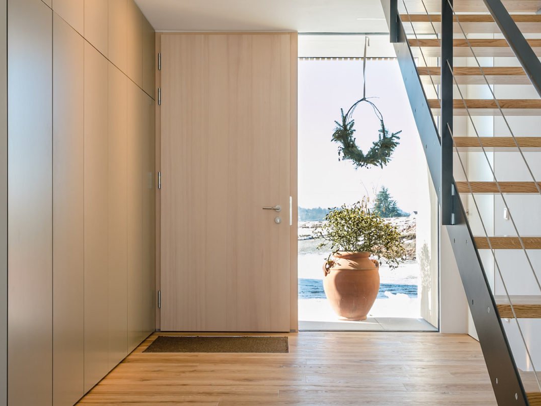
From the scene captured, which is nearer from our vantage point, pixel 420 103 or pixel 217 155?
pixel 420 103

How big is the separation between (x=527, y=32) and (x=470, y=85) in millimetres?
1316

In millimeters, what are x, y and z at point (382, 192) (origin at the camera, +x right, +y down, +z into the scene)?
(1129, -105, 5337)

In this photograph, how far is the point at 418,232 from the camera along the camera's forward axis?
4807mm

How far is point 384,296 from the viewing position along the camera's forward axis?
17.9ft

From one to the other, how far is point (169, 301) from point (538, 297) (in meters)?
2.99

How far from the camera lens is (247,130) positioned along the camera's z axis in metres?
4.32

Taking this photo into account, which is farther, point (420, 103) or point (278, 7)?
point (278, 7)

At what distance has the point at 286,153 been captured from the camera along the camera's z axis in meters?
4.30

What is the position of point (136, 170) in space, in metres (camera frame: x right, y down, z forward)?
(-0.96, -0.23, 3.80)

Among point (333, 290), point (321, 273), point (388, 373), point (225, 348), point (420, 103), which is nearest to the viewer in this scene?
point (420, 103)

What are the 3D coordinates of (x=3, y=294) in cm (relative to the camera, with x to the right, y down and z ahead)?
(-101, 35, 202)

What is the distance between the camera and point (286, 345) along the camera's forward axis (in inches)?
152

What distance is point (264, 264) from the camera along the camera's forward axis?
429 centimetres

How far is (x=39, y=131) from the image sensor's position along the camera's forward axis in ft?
7.60

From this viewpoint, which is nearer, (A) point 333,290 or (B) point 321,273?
(A) point 333,290

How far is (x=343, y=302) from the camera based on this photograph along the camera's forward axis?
4.61 meters

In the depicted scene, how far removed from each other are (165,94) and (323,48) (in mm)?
1483

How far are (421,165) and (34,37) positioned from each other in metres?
3.50

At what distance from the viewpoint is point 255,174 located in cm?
431

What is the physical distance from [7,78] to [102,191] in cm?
112

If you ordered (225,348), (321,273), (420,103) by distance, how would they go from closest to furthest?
(420,103) < (225,348) < (321,273)

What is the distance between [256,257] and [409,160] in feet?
6.69
